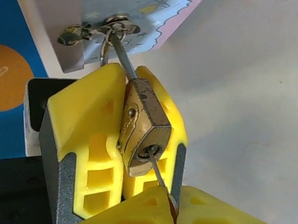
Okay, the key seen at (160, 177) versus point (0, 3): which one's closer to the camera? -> In the depth comparison of the key seen at (160, 177) and point (0, 3), the closer one is the key seen at (160, 177).
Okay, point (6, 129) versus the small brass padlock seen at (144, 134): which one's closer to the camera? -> In the depth comparison of point (6, 129) and the small brass padlock seen at (144, 134), the closer one is the small brass padlock seen at (144, 134).
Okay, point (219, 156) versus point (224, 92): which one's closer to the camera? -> In the depth comparison of point (219, 156) and point (224, 92), the closer one is point (224, 92).
